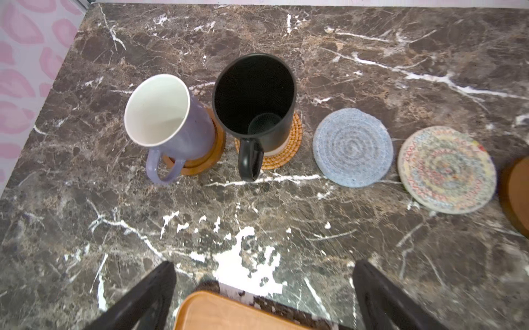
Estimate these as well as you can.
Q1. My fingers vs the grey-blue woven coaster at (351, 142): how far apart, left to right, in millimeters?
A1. 129 millimetres right

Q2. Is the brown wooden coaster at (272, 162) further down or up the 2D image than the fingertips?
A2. up

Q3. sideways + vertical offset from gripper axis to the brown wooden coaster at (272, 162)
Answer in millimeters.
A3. 18 millimetres right, 34 millimetres down

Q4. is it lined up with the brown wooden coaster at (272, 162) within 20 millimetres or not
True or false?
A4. false

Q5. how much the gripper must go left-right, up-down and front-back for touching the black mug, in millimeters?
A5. 7 millimetres left, 59 millimetres up, 193 millimetres forward

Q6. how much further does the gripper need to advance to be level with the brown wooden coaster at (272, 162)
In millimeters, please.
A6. 188 millimetres

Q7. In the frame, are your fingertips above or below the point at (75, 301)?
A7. above

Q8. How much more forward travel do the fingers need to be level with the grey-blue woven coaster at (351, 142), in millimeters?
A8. 185 millimetres

